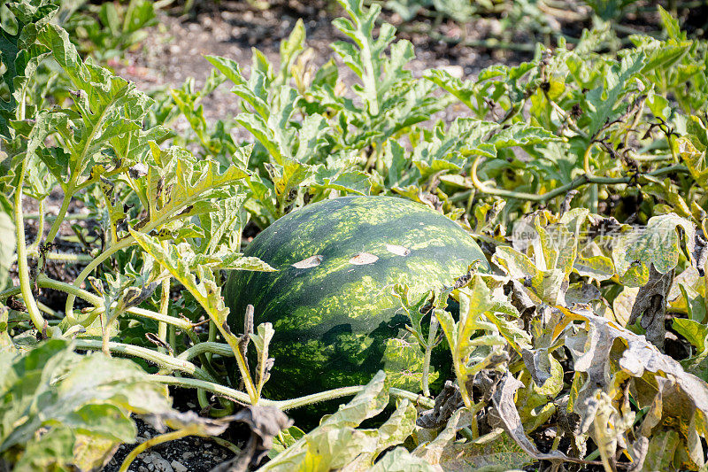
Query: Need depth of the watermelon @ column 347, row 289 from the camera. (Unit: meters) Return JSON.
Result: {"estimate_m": 1.077}
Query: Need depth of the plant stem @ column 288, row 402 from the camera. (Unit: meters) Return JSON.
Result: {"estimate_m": 1.011}
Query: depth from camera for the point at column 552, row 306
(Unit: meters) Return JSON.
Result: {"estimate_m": 1.083}
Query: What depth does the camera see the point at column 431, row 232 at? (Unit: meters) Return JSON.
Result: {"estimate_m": 1.147}
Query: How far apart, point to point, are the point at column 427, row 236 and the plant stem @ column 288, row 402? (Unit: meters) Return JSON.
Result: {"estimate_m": 0.262}
